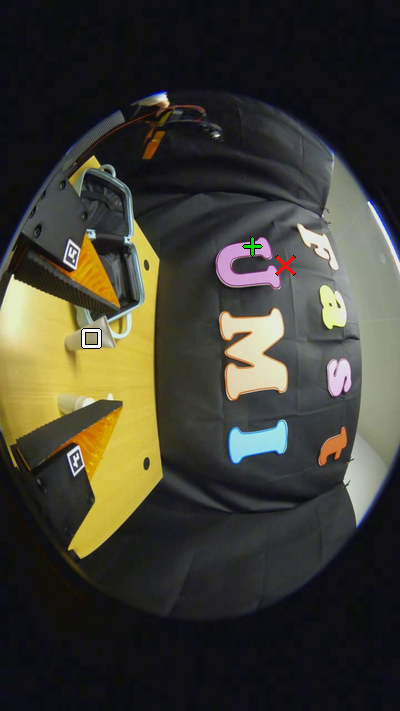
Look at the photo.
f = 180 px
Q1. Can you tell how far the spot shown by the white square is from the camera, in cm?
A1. 28.0 cm.

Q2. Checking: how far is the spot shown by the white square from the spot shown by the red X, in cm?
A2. 94.3 cm.

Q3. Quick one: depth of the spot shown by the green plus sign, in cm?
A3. 72.4 cm.

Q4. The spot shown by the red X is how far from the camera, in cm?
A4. 69.4 cm.

